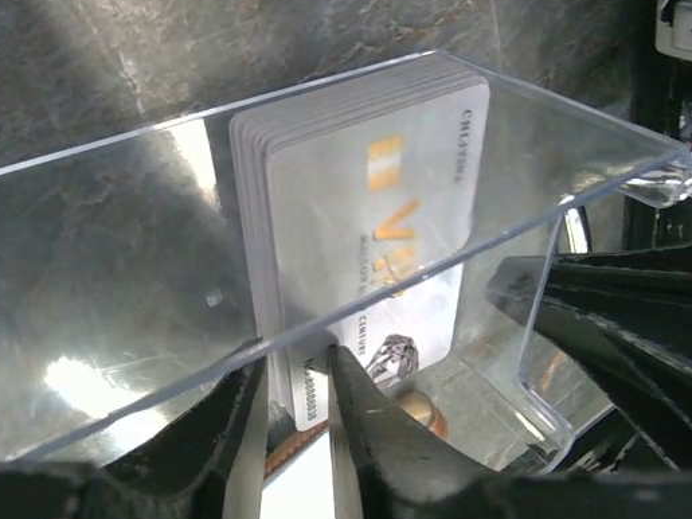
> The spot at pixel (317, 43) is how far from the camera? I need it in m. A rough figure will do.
It's about 0.12 meters away.
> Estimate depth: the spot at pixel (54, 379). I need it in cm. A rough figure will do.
It's 13 centimeters away.
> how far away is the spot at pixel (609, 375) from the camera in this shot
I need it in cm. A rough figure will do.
It's 15 centimeters away.
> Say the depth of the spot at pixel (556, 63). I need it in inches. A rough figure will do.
7 inches.
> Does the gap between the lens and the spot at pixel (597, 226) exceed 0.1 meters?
Yes.
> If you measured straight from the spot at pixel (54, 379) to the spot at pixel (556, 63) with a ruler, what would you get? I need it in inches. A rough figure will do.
About 6 inches.
